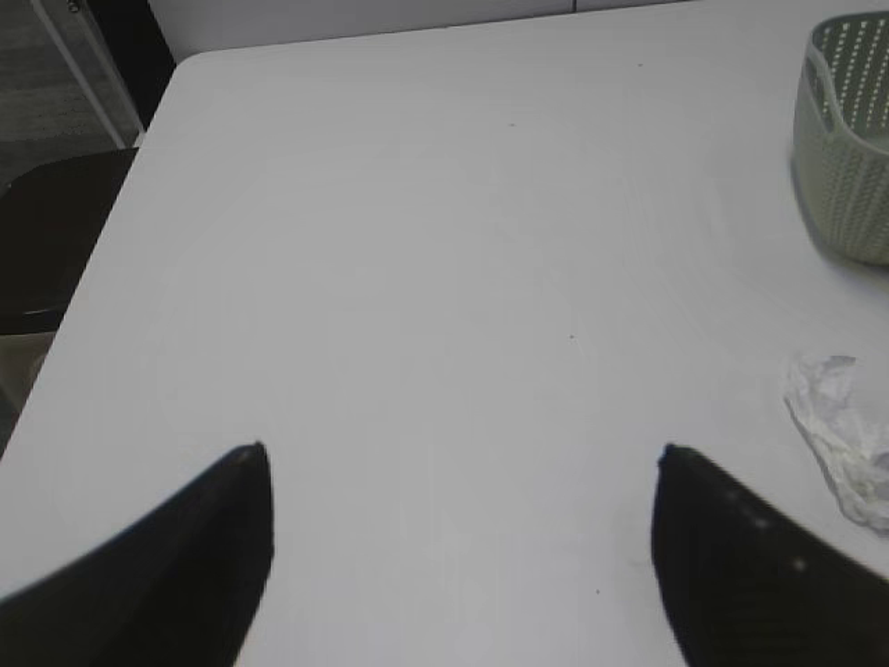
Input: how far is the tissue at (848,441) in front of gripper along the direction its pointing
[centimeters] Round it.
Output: 21 cm
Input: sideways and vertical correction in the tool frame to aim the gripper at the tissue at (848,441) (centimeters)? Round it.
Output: 20 cm to the right and 11 cm down
